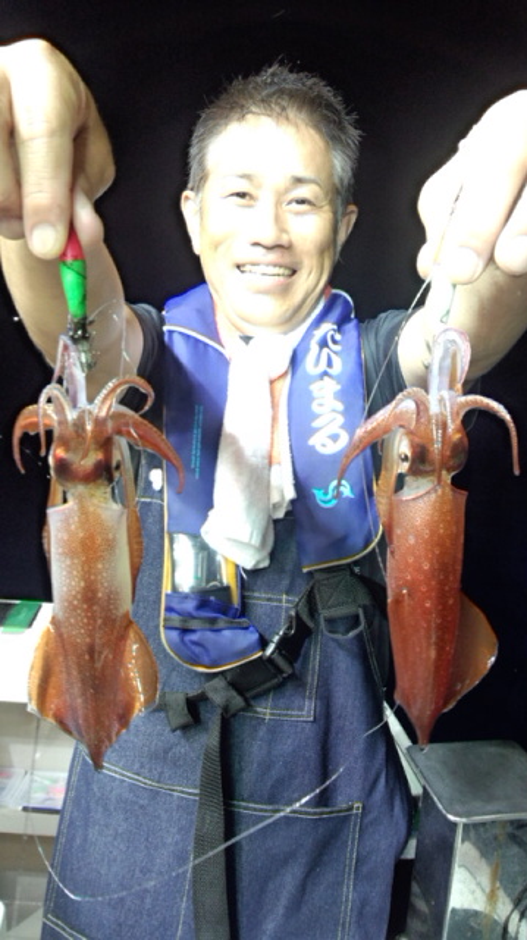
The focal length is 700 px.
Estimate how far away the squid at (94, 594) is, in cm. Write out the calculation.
Edges: (67, 396), (92, 762)
Real size ~ 18.4 cm
Apparent size = sqrt((92 - 67)**2 + (762 - 396)**2) = 367 px
Depth = focal length * real size / apparent size = 700 * 18.4 / 367 = 35.1 cm
